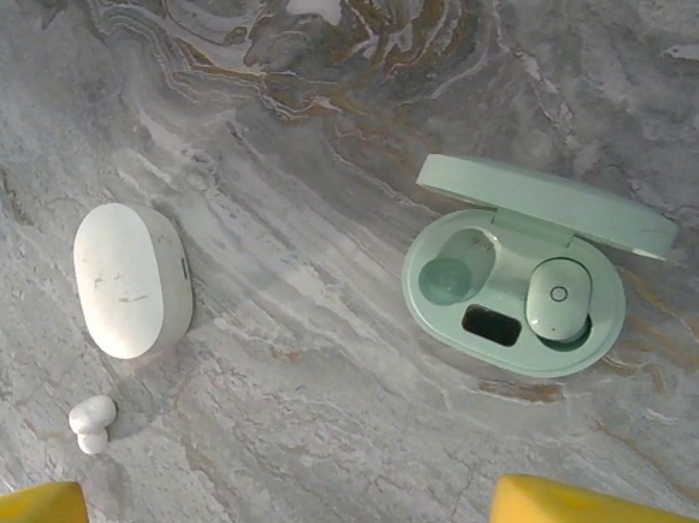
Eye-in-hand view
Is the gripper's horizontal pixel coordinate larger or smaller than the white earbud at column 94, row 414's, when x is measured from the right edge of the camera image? smaller
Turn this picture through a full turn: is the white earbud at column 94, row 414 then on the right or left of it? left
